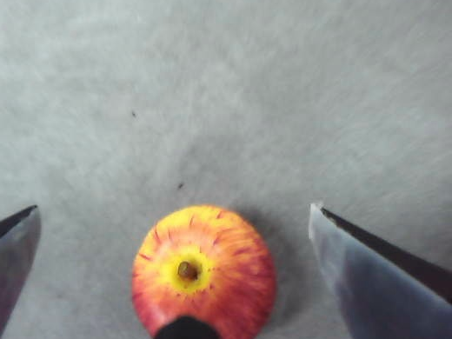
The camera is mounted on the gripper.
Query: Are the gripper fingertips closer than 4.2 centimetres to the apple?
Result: Nope
